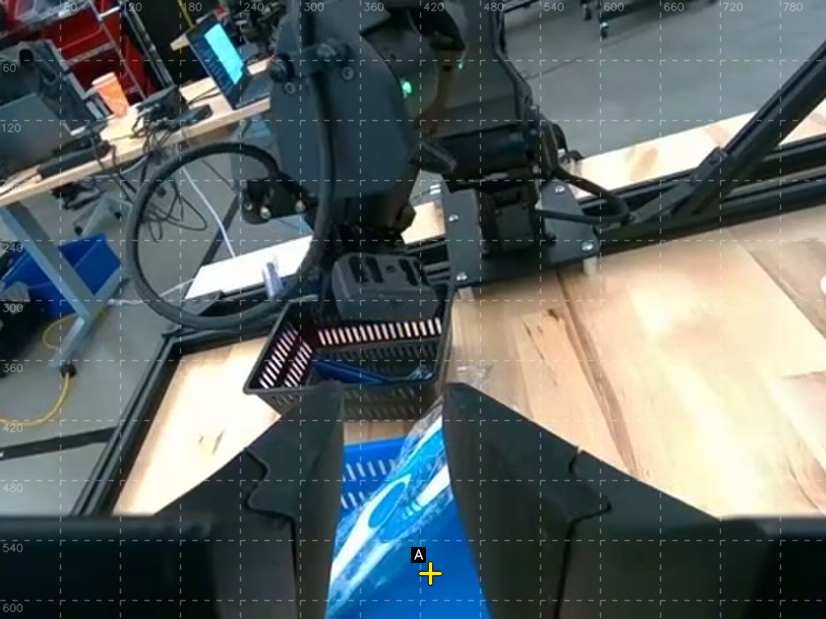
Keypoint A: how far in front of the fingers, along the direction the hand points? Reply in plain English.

15 cm from the fingertips.

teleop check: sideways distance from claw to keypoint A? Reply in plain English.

Should be 4 cm to the right.

